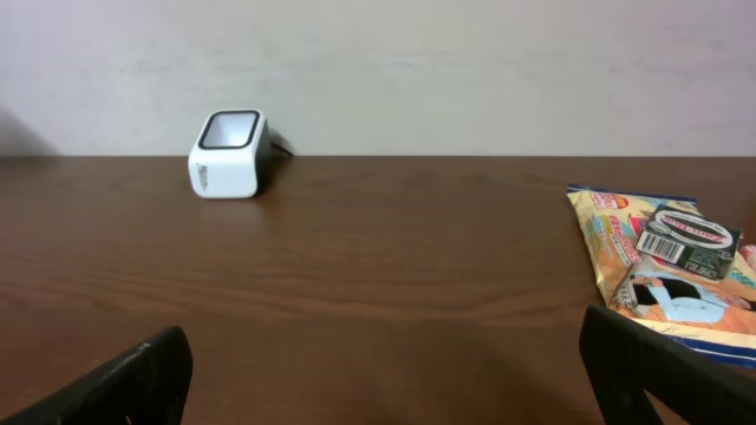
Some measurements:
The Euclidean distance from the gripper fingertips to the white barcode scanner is 44.3 centimetres.
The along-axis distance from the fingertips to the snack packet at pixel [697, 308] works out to 15.3 centimetres.
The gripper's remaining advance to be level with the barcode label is 21.1 centimetres.
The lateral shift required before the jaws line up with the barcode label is 23.7 centimetres to the right.
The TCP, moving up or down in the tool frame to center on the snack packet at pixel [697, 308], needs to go 11.0 centimetres down.
